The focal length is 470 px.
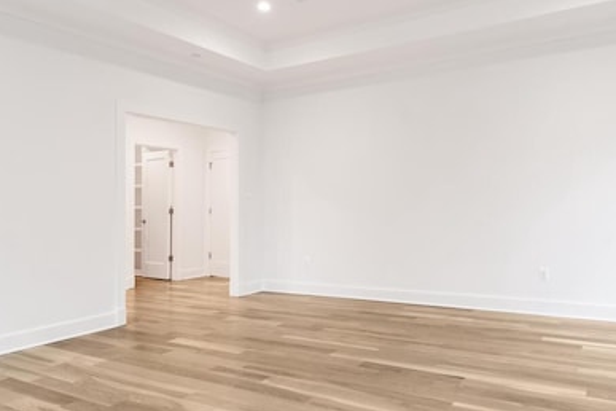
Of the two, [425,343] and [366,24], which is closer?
[425,343]

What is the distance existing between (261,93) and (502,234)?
384 centimetres

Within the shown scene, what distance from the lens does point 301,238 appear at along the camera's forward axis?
6.54 meters

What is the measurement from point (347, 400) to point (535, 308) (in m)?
2.93

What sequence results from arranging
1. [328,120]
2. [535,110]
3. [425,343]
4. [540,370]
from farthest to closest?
[328,120] → [535,110] → [425,343] → [540,370]

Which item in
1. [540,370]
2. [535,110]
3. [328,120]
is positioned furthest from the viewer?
[328,120]

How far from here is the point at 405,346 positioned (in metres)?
3.74

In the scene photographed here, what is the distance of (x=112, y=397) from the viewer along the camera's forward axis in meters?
2.94

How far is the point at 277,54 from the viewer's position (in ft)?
19.4

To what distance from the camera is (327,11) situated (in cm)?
498

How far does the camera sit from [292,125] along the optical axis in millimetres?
6628

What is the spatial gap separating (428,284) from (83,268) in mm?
3567

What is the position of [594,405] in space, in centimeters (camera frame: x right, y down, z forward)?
(158, 111, 237)

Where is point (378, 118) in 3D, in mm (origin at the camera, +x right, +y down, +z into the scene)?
(891, -1068, 5896)

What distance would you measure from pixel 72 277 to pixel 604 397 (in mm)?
4425

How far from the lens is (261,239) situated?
689cm

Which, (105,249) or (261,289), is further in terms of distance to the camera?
(261,289)

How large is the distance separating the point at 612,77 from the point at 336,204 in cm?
343

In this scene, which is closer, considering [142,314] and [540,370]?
[540,370]

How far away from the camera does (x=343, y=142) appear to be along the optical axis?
6181 millimetres

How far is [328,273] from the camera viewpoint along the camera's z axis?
247 inches

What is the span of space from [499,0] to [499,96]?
1.01 meters

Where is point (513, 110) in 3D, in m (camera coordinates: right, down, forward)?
(2.21, -1.02, 4.91)
